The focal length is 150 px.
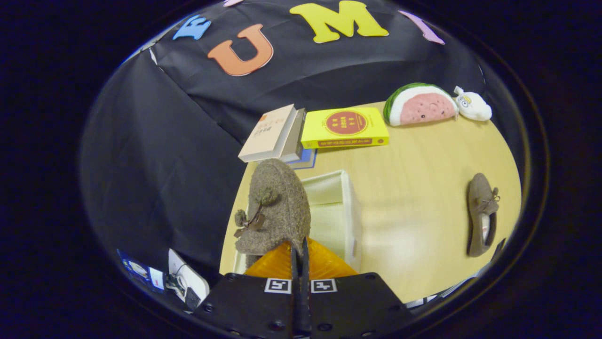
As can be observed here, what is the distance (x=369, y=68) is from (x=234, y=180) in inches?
44.01

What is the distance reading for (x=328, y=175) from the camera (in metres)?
0.239

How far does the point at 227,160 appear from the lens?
3.098ft

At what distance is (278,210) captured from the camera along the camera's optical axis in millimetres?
141

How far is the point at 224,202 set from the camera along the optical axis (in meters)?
0.906

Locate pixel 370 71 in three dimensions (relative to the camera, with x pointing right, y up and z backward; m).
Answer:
(0.299, 0.530, -0.495)

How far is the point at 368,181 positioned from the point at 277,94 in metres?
0.655

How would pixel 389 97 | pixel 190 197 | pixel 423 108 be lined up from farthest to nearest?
pixel 190 197, pixel 389 97, pixel 423 108

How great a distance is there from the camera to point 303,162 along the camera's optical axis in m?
0.489

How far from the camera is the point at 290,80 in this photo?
23.88 inches

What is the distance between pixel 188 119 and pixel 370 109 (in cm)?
100.4

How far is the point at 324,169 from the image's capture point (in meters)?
0.466

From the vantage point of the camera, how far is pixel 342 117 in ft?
1.567

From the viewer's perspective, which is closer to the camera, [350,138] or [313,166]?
[350,138]

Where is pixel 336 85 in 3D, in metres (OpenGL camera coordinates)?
(0.148, 0.475, -0.601)

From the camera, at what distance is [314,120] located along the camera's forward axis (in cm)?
50.6

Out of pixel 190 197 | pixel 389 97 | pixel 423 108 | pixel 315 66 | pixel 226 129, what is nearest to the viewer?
pixel 423 108

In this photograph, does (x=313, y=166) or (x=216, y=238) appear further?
(x=216, y=238)

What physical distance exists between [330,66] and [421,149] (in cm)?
55.1

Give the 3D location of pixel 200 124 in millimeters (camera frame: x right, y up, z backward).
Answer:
(-679, 356, -753)

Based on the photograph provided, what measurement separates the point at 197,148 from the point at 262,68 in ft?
2.133

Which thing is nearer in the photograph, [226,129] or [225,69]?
[225,69]

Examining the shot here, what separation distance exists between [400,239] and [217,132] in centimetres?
111.6
